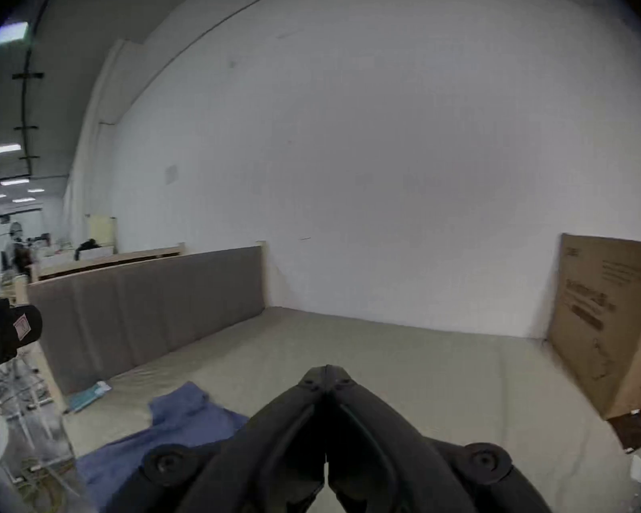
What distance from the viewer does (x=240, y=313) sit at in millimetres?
1069

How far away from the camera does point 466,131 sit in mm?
778

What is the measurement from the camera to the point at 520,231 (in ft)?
2.395

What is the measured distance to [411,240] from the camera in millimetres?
953

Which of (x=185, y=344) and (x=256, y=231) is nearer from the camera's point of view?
(x=185, y=344)

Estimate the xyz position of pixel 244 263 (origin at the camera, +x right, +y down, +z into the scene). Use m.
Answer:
(-0.386, 0.030, 1.120)

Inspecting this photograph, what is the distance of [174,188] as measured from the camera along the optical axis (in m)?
1.672

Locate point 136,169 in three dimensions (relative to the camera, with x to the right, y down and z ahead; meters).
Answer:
(-2.251, -1.119, 2.079)

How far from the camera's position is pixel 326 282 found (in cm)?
115.7

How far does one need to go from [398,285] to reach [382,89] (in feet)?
3.162

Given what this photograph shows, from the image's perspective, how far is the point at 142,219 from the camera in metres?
2.048

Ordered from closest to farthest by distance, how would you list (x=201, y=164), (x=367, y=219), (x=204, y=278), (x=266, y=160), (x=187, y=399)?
1. (x=187, y=399)
2. (x=204, y=278)
3. (x=367, y=219)
4. (x=266, y=160)
5. (x=201, y=164)

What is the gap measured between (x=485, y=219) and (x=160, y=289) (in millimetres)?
1321

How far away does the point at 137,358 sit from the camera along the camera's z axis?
1.901 feet

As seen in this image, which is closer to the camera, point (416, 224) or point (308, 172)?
point (416, 224)

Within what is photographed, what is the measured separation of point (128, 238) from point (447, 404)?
11.620 ft

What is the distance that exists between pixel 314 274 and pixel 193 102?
1.810 m

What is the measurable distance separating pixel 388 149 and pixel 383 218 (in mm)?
327

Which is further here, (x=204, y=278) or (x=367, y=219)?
(x=367, y=219)

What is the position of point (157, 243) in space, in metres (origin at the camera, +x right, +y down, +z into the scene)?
(-1.642, -0.160, 1.922)

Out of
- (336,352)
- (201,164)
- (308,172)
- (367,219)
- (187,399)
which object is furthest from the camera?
(201,164)

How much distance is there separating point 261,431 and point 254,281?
1.175 meters

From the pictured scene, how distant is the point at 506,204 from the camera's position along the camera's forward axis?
29.46 inches
